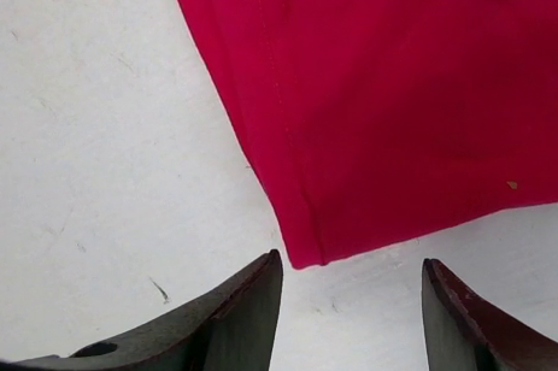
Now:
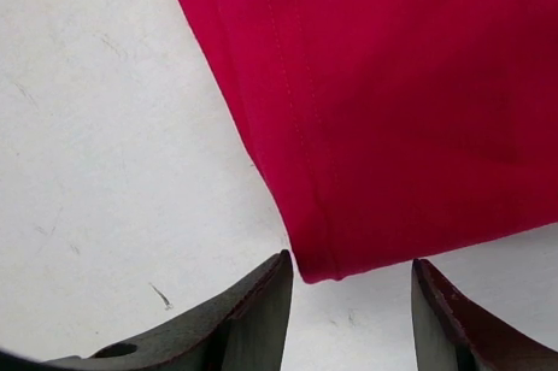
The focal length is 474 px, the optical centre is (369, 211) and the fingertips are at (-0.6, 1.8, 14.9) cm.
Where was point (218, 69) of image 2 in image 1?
[220, 83]
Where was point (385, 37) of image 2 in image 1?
[361, 56]
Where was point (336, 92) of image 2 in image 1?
[321, 101]
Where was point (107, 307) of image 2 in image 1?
[109, 303]
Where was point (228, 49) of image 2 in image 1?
[229, 67]
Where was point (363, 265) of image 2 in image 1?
[345, 251]
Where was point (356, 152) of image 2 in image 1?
[337, 152]
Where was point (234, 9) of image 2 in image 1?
[235, 32]
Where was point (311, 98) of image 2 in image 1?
[300, 106]
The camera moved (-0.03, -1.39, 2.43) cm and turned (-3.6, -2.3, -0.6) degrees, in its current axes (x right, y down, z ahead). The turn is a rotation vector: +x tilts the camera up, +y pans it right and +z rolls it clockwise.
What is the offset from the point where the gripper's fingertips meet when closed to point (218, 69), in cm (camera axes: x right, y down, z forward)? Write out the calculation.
In image 1: (220, 83)
Lens distortion: small
Without the rotation = (220, 83) rotated by (3.6, 2.3, 0.6) degrees = (240, 51)
Disparity in x = 240 − 218 = 22 px
Pixels from centre = 240 − 369 = -129 px
Depth = (focal length × move right − pixels from centre × move ahead) ÷ disparity = (474 × (-0.03) − (-129) × 2.43) ÷ 22 = (-14.22 − (-313.47)) ÷ 22 = 299.25 ÷ 22 = 13.6 cm
Right of the camera = (x − centre x) × depth ÷ focal length = (218 − 369) × 13.6 ÷ 474 = -4.3 cm
Down from the camera = (y − centre y) × depth ÷ focal length = (69 − 211) × 13.6 ÷ 474 = -4.1 cm
Offset = (right, down, depth) − fingertips = (-4.3, -4.1, 13.6) − (-0.6, 1.8, 14.9) = (-3.7, -5.9, -1.3) cm
Between the fingers? no
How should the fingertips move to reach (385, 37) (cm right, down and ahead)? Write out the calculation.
In image 1: (361, 56)
Lens distortion: small
Without the rotation = (361, 56) rotated by (3.6, 2.3, 0.6) degrees = (382, 22)
Disparity in y = 22 − 37 = -15 px
Pixels from centre = 22 − 211 = -189 px
Depth = (focal length × move down − pixels from centre × move ahead) ÷ disparity = (474 × (-1.39) − (-189) × 2.43) ÷ (-15) = (-658.86 − (-459.27)) ÷ (-15) = -199.59 ÷ (-15) = 13.3 cm
Right of the camera = (x − centre x) × depth ÷ focal length = (385 − 369) × 13.3 ÷ 474 = 0.4 cm
Down from the camera = (y − centre y) × depth ÷ focal length = (37 − 211) × 13.3 ÷ 474 = -4.9 cm
Offset = (right, down, depth) − fingertips = (0.4, -4.9, 13.3) − (-0.6, 1.8, 14.9) = (1.0, -6.7, -1.6) cm
Between the fingers? no
